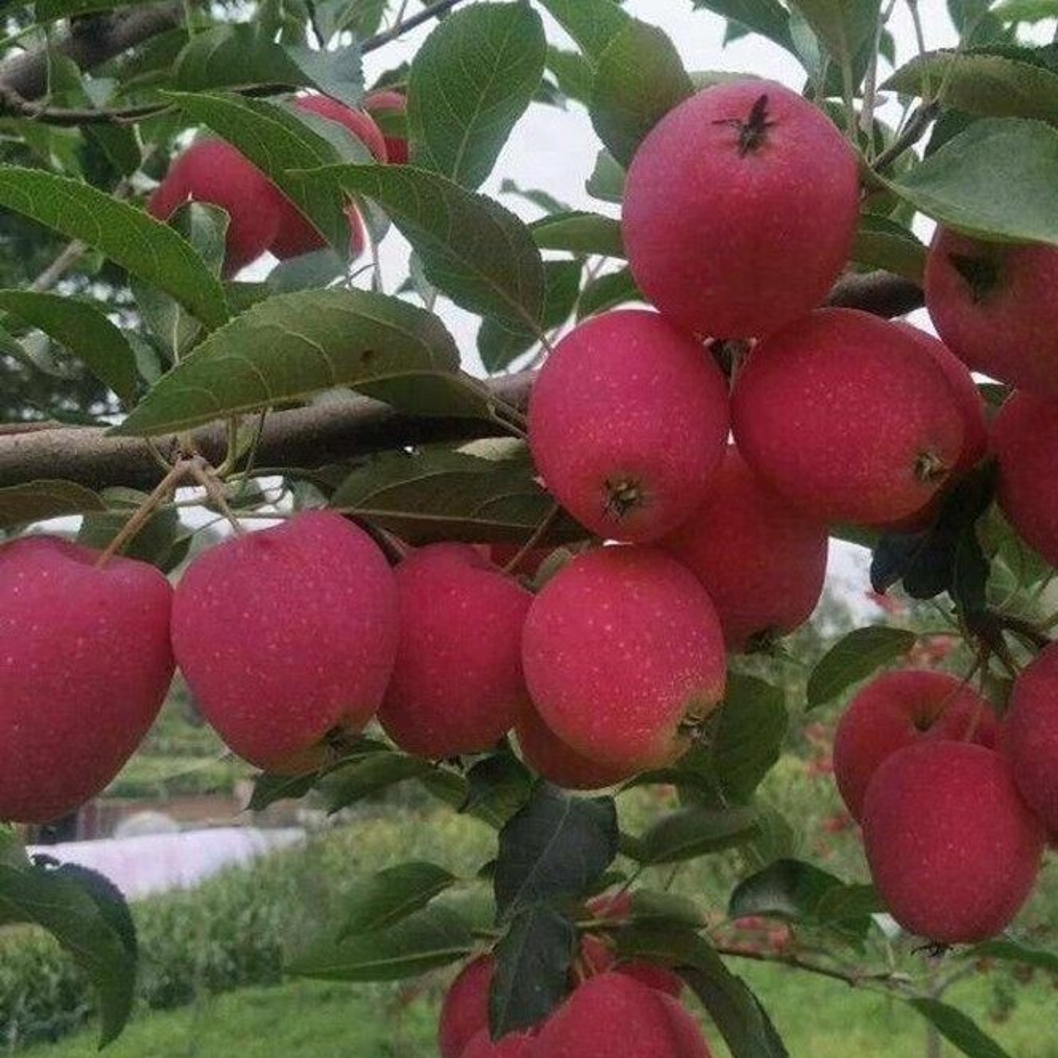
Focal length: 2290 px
Looking at this photo, what's the depth of the red apple at (289,639)?
About 49cm.
How far are the red apple at (289,639) and the green leaf at (297,359) from each other?
About 6cm.
What distance separates the apple cluster at (257,190) from the camera?
About 81cm.
